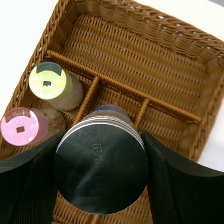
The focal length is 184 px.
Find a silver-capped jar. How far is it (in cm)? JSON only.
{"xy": [101, 172], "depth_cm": 10.0}
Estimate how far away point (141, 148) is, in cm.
10.0
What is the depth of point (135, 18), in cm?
30.2
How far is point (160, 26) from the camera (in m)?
0.30
